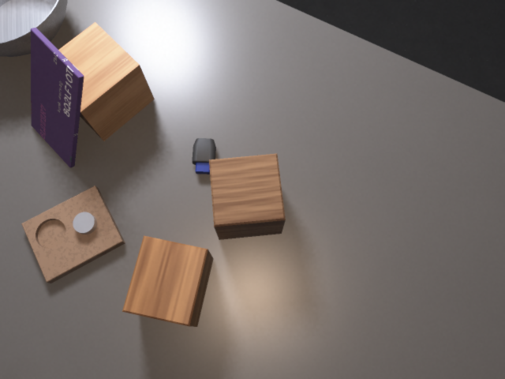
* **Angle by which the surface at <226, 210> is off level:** 0 deg
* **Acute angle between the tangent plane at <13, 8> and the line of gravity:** 90 deg
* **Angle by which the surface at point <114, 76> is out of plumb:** 90 deg
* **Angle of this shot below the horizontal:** 73 deg
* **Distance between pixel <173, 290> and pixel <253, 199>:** 8.2 cm
